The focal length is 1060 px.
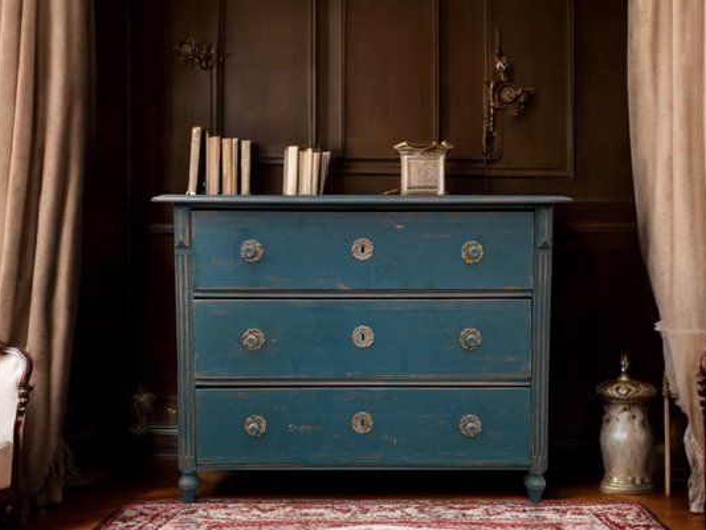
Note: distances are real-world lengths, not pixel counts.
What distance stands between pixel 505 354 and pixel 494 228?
0.47 meters

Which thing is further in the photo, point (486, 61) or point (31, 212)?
point (486, 61)

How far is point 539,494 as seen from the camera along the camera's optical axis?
394cm

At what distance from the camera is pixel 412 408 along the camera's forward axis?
3.90 m

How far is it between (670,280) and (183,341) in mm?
1811

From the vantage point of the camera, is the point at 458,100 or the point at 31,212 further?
the point at 458,100

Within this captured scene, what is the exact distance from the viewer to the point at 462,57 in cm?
455

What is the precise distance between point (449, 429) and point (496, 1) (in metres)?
1.88

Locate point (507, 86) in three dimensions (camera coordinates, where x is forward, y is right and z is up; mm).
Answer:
(4537, 666, 766)

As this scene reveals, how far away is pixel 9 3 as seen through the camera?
3.62 meters

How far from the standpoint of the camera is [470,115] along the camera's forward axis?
4564 mm

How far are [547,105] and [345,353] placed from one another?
1493 millimetres

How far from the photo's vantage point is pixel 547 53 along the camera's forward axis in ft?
14.9

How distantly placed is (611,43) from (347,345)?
1.82 m

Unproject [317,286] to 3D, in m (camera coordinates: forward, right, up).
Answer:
(3.87, -0.13, -0.08)

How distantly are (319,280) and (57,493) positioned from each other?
1267mm

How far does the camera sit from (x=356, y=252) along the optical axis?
12.7 feet

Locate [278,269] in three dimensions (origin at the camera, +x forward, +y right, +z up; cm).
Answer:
(387, -27, -2)

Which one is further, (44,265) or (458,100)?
(458,100)

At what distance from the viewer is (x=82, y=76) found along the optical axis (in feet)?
13.0

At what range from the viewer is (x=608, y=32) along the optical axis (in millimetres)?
4562
